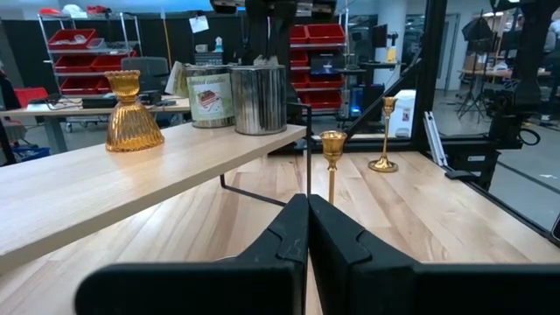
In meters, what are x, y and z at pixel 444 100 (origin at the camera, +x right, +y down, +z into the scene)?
(2.295, -0.852, 3.994)

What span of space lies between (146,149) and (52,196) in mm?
126

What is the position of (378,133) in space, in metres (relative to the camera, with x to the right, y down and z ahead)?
(0.283, -0.079, 0.834)

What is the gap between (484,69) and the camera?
3.603 metres

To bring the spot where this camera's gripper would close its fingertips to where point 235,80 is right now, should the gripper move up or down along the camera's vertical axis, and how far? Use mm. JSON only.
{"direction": "up", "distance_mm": 126}

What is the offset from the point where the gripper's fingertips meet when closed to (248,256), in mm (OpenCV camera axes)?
(-17, 2, -49)

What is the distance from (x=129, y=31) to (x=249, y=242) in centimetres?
386.5

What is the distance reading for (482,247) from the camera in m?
0.379

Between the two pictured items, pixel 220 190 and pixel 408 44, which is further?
pixel 408 44

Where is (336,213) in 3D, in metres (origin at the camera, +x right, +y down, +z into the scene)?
(0.016, 0.016, 0.085)

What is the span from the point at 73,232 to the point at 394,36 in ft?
12.989

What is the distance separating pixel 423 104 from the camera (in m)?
0.715

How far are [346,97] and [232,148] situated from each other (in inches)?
125.67

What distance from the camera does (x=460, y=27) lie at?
376.5cm

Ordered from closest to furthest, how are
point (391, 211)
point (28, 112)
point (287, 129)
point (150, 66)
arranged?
1. point (287, 129)
2. point (391, 211)
3. point (28, 112)
4. point (150, 66)

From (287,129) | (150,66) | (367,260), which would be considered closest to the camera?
(367,260)

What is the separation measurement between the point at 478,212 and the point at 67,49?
4.284 m

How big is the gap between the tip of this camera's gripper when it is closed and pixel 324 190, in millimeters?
453

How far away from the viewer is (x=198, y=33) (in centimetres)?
341.2

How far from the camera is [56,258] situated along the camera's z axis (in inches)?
14.90

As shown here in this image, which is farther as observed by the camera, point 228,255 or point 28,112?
point 28,112

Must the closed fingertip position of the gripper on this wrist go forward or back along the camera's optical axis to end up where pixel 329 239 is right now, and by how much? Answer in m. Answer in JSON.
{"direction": "back", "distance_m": 0.038}

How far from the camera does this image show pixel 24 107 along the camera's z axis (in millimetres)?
2157

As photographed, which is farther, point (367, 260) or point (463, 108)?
point (463, 108)

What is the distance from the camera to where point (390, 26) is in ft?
11.956

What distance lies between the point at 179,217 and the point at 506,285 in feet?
1.594

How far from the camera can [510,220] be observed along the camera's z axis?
43.7cm
